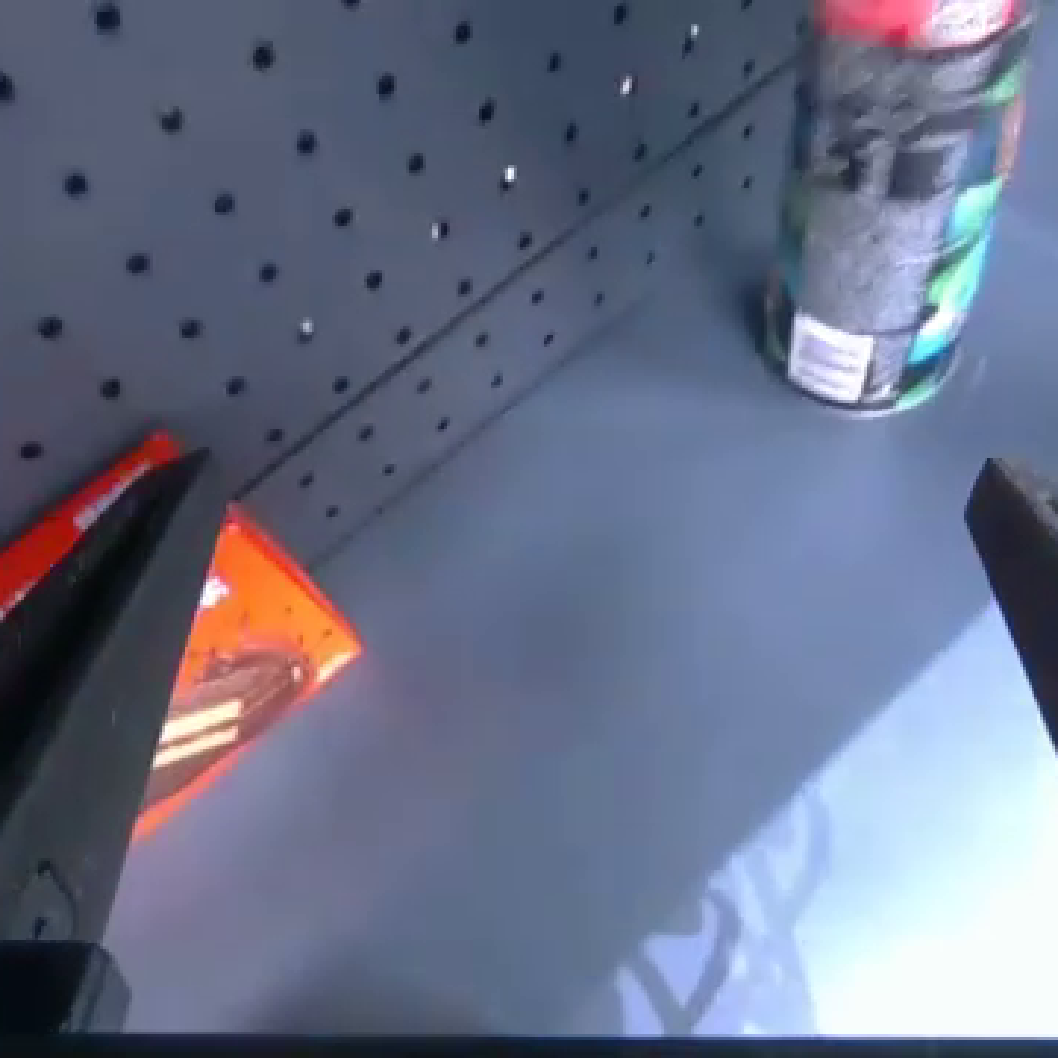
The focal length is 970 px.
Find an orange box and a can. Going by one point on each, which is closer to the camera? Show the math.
Orange box: at (268, 642), depth ~ 28.0 cm
Can: at (909, 92), depth ~ 20.9 cm
Comparison: 20.9 < 28.0
Closer: can
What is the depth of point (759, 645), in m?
0.30
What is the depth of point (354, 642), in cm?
31.7
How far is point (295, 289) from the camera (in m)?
0.26
